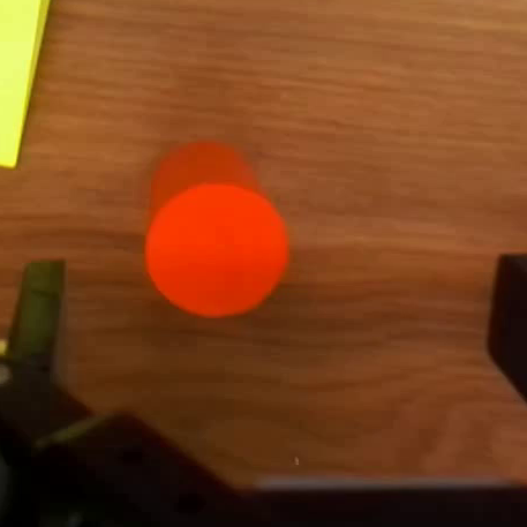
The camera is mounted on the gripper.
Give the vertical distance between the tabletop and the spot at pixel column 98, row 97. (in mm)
About 0 mm
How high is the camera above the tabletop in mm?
About 240 mm
